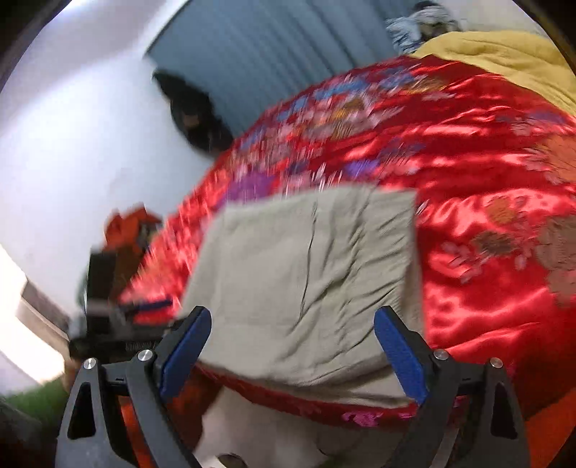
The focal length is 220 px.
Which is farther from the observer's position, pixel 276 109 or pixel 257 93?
pixel 257 93

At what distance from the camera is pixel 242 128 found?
2.594m

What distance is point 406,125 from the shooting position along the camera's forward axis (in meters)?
0.328

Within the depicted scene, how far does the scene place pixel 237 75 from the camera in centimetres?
197.4

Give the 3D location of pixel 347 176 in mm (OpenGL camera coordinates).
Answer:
(86, 105, -318)

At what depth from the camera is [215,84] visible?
208.5 cm

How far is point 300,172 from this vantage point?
0.414 meters

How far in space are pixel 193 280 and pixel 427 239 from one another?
0.312 metres

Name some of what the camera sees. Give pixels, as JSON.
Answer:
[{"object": "shiny red floral bedspread", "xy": [485, 172]}]

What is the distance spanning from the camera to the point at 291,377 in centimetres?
15.0

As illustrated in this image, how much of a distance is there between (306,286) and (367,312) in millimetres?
69

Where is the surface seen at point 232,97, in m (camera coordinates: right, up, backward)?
(-0.735, 1.848, -2.222)

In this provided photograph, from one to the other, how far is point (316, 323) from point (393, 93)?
0.655m

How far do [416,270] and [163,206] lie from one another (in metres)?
2.290

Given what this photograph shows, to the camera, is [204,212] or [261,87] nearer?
[204,212]

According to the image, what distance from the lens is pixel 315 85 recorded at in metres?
1.345

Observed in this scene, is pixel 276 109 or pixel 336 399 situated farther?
pixel 276 109

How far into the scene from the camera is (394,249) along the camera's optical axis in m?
0.180
